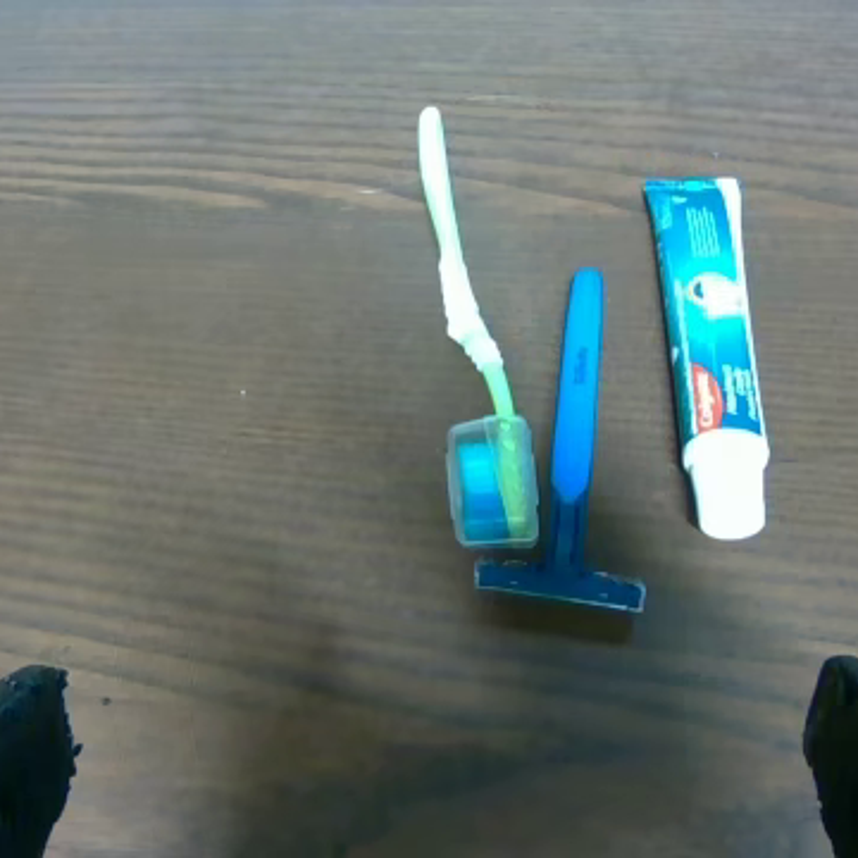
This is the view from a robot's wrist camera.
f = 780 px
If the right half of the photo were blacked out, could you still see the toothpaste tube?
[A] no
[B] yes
A
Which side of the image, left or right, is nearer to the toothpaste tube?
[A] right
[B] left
A
